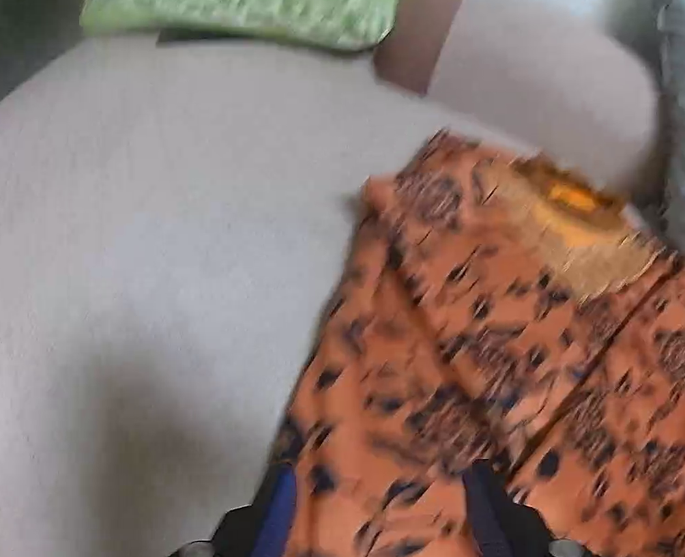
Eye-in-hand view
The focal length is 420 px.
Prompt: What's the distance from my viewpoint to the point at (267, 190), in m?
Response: around 0.335 m

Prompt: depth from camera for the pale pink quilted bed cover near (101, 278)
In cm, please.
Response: around 27.2 cm

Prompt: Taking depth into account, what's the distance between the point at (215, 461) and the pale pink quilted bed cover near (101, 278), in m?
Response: around 0.160 m

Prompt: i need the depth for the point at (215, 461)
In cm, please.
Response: around 20.9 cm

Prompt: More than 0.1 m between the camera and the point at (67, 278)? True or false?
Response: true

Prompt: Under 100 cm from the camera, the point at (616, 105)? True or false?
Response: true

